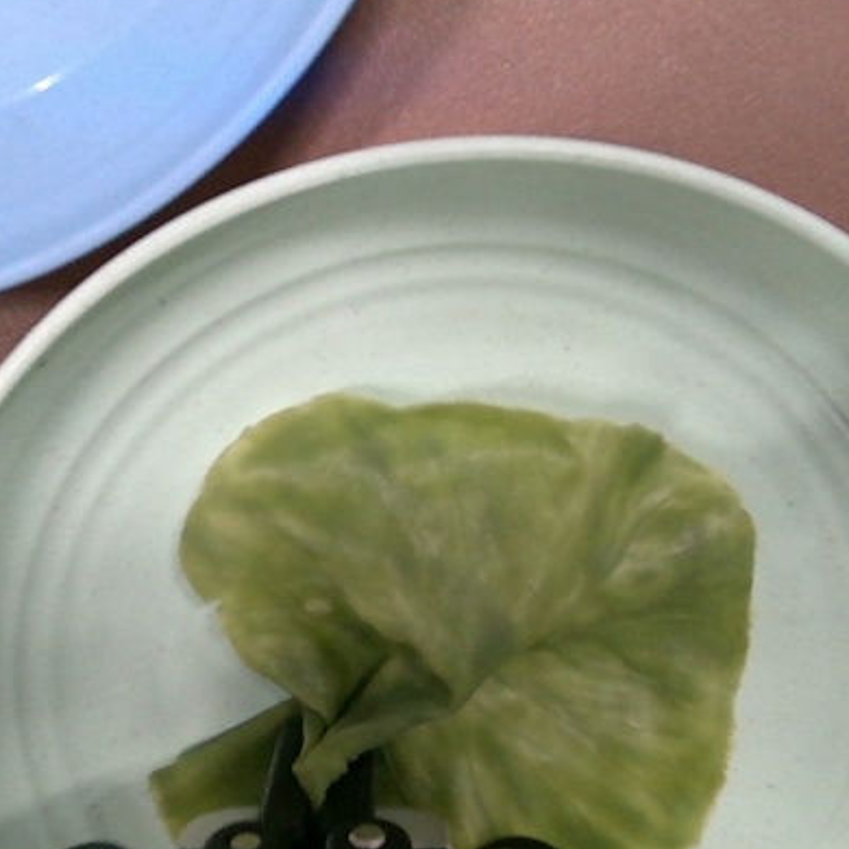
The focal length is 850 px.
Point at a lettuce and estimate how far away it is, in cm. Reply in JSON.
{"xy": [497, 597], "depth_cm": 14.6}
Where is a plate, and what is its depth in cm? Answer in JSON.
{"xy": [564, 277], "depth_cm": 13.5}
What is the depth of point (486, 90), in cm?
14.0
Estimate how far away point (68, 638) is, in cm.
15.3
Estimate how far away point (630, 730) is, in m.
0.150
